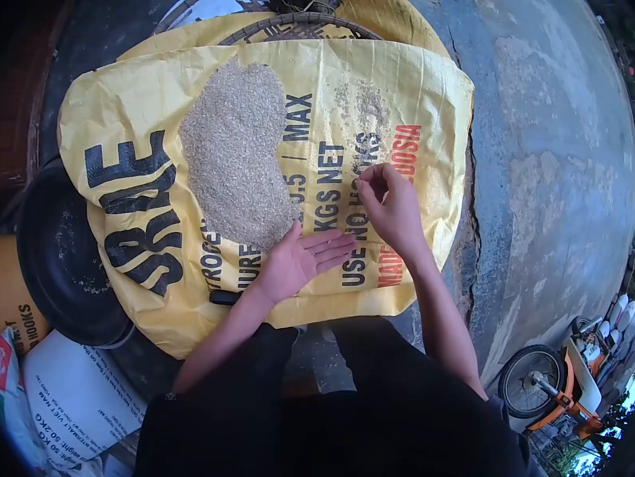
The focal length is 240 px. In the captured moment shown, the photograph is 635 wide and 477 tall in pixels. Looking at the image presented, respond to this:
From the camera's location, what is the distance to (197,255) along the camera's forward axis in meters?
0.41

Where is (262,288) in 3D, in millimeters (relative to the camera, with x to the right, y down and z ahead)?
(-91, 82, 392)

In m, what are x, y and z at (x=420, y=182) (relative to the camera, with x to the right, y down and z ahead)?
(0.180, -0.100, 0.394)

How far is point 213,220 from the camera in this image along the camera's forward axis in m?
0.39

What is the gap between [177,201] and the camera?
348mm

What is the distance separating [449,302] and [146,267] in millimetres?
472

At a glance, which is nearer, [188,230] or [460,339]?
[460,339]

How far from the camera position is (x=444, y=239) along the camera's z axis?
43.6 centimetres

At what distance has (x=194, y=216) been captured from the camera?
1.249ft

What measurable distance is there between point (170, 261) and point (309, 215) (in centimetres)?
26.0

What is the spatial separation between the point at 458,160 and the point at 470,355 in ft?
1.11

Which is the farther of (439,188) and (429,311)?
(439,188)

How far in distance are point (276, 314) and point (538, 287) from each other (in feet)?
5.05

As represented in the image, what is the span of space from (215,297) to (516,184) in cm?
117.4

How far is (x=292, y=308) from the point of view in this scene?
0.45 metres

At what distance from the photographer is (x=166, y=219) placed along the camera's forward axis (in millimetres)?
320

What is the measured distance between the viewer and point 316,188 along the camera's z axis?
399 mm

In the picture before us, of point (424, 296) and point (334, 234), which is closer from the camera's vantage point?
point (424, 296)

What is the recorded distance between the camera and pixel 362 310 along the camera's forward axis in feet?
1.45

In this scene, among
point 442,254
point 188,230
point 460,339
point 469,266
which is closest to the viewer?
point 460,339

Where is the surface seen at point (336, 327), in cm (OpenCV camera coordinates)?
(3.5, 17.1, 44.6)

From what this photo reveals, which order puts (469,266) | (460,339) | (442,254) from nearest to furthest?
(460,339), (442,254), (469,266)

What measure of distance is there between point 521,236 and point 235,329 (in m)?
1.24
